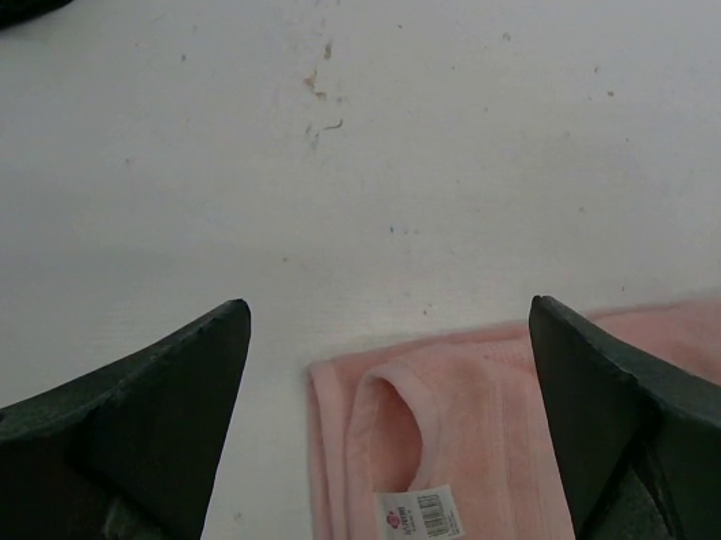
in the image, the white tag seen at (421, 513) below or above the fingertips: below
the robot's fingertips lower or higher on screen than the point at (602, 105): lower
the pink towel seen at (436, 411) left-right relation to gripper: right
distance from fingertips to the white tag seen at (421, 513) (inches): 8
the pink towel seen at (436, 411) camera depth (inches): 12
